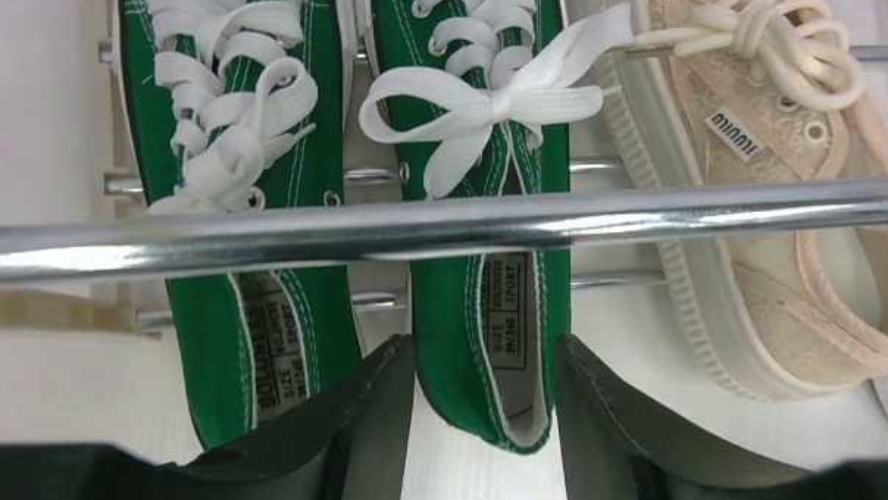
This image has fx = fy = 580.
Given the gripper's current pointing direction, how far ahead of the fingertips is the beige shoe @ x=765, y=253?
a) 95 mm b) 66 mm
b
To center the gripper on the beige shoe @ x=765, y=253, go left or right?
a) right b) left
a
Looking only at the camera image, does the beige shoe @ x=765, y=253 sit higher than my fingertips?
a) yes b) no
a
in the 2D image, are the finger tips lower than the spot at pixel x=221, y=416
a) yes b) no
b
